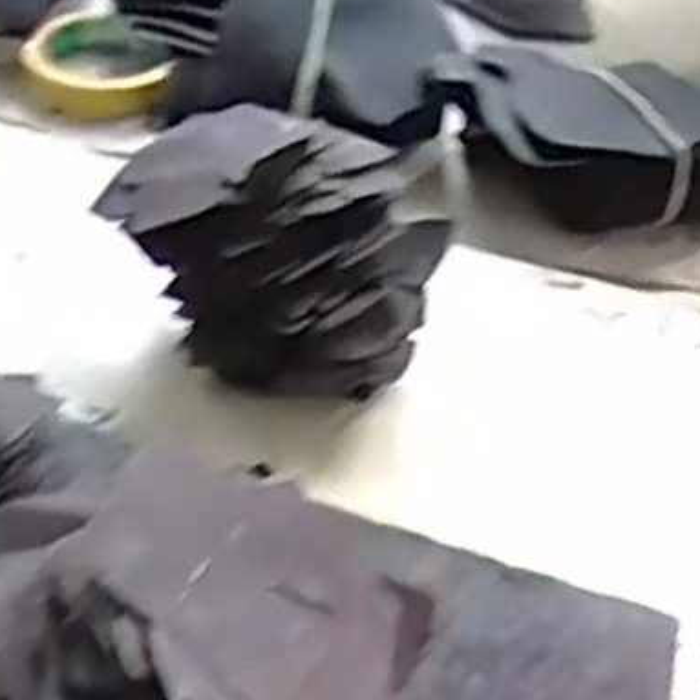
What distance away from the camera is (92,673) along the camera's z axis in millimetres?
314

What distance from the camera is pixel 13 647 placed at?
0.331 meters

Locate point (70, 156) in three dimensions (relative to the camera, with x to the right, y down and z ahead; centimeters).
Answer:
(-14.8, -10.2, 62.4)

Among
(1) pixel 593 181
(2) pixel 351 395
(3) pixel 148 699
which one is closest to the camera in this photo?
(3) pixel 148 699

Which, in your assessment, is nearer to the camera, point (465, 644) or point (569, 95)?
point (465, 644)

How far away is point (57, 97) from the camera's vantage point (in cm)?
68.4

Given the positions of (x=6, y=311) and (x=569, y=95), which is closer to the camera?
(x=6, y=311)

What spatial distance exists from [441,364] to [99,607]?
0.273 m

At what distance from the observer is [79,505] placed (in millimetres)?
390

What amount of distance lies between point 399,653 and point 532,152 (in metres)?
0.321

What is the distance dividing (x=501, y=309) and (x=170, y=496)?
10.60 inches

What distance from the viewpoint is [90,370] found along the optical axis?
51.3 cm

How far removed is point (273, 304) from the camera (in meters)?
0.473

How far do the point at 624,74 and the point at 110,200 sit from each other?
31.6cm

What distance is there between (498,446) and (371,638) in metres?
0.195

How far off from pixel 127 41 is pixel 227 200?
291mm

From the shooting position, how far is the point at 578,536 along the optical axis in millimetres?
516

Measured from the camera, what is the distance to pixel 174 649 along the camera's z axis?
0.313 m

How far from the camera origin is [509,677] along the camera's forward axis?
39.8cm

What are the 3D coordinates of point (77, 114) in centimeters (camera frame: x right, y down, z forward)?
(-15.8, -13.7, 68.8)

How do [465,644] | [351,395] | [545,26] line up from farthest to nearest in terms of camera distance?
1. [545,26]
2. [351,395]
3. [465,644]

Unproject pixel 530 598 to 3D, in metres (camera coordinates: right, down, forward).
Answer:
(0.063, 0.087, 0.423)

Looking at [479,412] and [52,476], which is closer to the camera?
[52,476]
